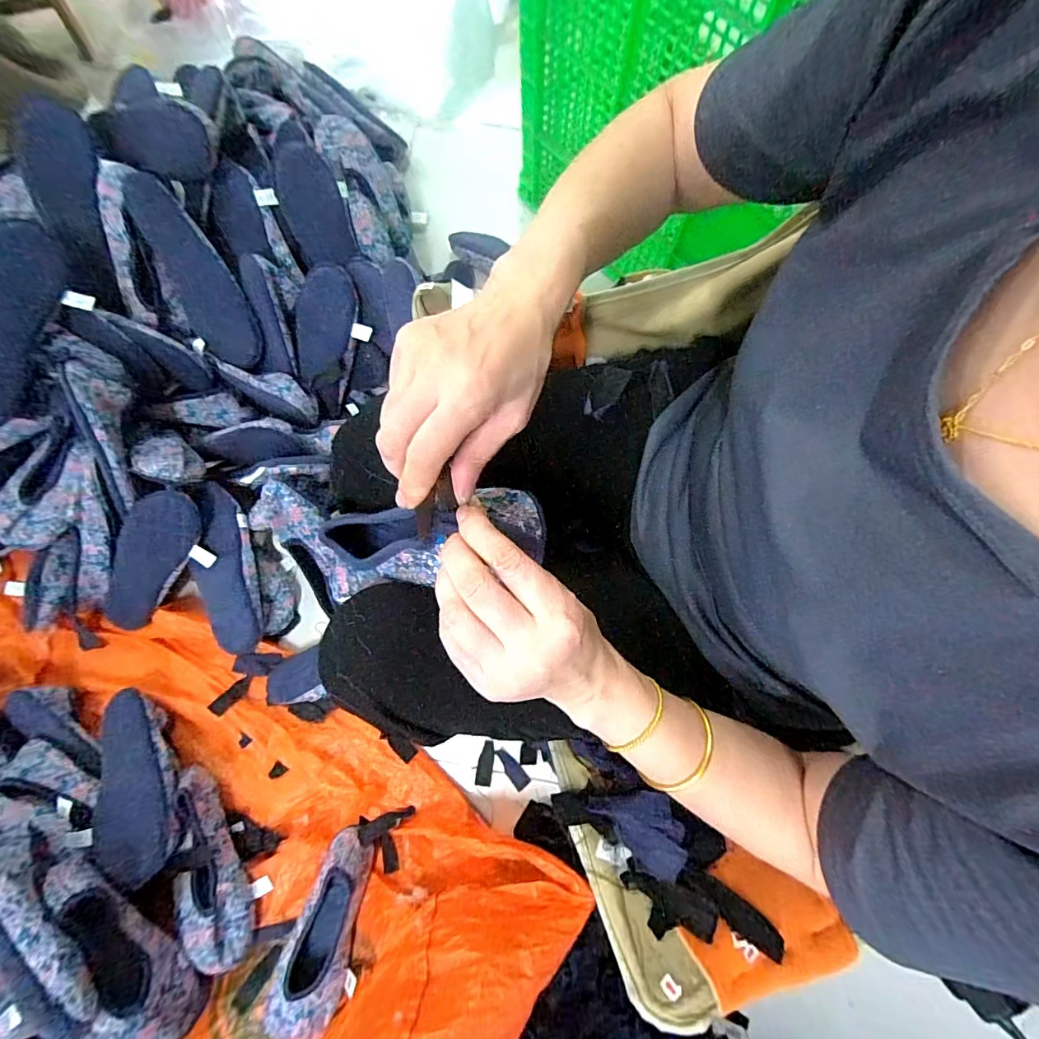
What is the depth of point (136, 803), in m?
0.677
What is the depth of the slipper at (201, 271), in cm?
75.6
